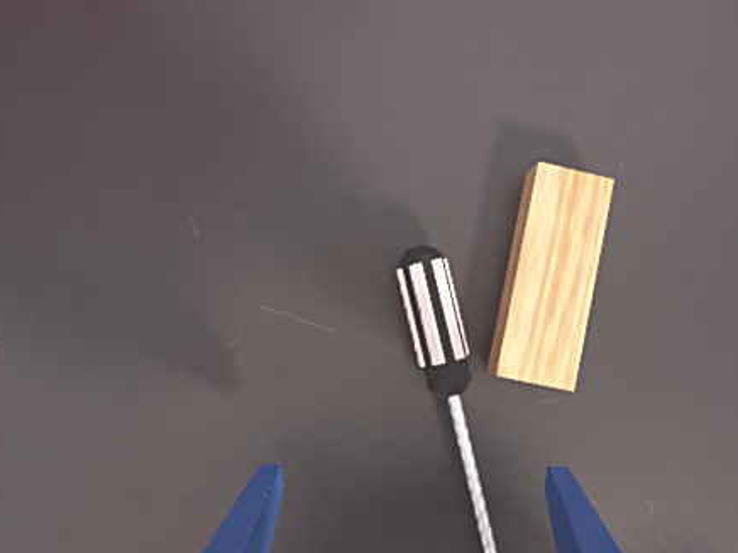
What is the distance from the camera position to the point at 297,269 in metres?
0.176

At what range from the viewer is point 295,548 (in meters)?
0.170

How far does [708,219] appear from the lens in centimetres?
17.7

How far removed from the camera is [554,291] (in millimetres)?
162

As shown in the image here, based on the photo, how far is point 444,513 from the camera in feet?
0.559

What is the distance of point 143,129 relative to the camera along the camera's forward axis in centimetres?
17.9

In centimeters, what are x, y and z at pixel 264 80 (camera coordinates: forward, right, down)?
(18.0, -3.0, -5.8)

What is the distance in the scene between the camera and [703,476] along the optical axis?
0.561 feet

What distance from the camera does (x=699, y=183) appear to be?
0.178m

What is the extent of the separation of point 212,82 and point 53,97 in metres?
0.045

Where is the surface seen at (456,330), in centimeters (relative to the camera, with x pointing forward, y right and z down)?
(16.1, 2.4, 1.5)
